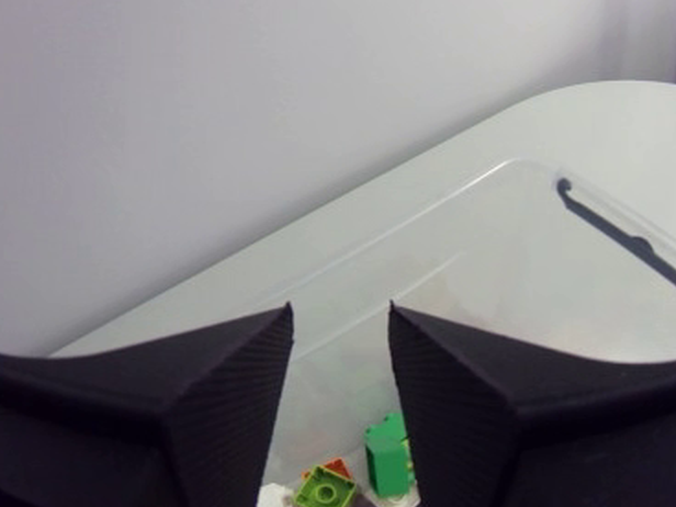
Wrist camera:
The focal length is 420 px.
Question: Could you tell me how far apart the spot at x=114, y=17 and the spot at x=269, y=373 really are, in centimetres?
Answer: 34.3

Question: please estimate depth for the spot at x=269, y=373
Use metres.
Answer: 0.090

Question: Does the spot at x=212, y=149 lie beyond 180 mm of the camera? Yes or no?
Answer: Yes

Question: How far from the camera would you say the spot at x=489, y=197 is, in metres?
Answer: 0.226

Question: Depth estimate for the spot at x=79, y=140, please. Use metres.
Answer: 0.325

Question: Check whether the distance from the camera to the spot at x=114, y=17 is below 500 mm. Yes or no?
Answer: Yes

